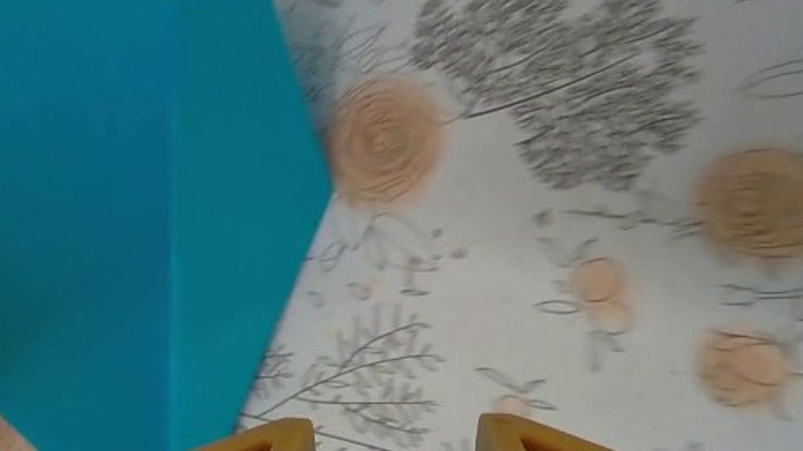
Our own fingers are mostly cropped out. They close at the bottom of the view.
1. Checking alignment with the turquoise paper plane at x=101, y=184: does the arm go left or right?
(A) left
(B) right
(A) left
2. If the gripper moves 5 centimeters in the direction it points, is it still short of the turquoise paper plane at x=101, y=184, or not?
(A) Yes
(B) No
(A) Yes
